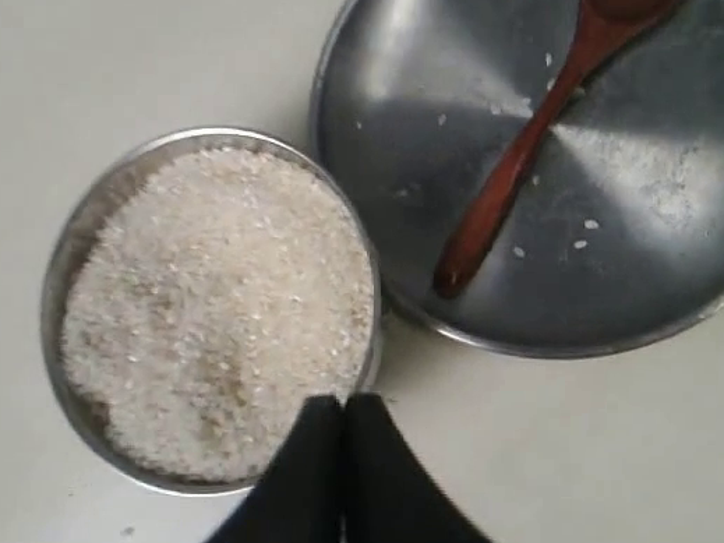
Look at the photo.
depth from camera for the wooden spoon near (546, 117)
Answer in centimetres.
approx. 29.1 cm
Depth of the flat steel plate near (671, 261) from the viewer, in centimetres?
approx. 27.4 cm
How far away from the viewer does the steel bowl near (69, 247) sit, in centimetres?
approx. 27.1 cm
Estimate depth: the point at (649, 244). Answer in centimetres.
approx. 28.0 cm
